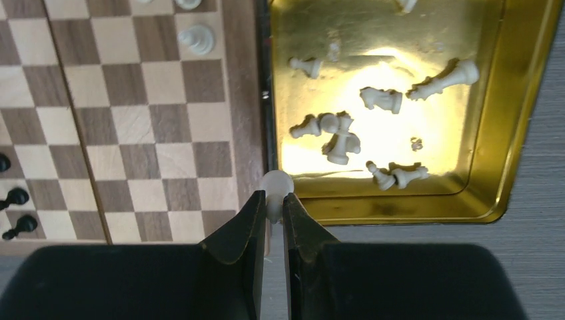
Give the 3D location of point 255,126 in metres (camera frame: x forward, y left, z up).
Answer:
(0.223, 0.018, 0.029)

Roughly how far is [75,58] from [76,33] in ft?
0.056

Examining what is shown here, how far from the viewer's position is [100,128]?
0.226m

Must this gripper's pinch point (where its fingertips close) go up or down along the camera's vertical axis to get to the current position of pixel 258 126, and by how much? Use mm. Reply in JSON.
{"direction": "up", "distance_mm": 47}

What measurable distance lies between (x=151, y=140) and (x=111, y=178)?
5.2cm

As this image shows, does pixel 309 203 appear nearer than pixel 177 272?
No

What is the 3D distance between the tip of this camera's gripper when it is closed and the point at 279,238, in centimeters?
14.9

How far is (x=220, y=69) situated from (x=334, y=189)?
0.465 feet

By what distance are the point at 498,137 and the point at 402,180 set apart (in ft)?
0.243

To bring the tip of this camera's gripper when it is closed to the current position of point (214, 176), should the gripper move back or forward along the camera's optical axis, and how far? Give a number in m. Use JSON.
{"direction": "forward", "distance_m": 0.089}

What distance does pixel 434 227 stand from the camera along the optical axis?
27.7 centimetres

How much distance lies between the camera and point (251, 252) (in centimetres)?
8.0

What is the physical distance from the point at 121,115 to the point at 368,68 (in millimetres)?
196

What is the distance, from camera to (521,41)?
19.1cm

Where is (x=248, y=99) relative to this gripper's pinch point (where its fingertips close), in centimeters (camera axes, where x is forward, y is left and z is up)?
(6.6, 2.0, 6.6)

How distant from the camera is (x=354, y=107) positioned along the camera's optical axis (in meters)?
0.236

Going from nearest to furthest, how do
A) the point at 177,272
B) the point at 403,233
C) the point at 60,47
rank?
the point at 177,272
the point at 60,47
the point at 403,233

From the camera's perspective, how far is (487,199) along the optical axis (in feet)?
0.731

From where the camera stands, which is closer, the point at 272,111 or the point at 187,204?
the point at 272,111

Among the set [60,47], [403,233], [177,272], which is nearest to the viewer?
[177,272]

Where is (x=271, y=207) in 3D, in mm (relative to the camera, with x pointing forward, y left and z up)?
(145, 4, -22)

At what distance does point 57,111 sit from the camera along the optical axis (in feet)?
0.731

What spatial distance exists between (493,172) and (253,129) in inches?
7.38

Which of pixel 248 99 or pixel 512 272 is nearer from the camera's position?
pixel 248 99

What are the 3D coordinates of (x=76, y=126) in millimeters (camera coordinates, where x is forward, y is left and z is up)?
(228, 162, 30)

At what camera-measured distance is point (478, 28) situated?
211 mm

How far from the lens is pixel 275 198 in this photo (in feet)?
0.494
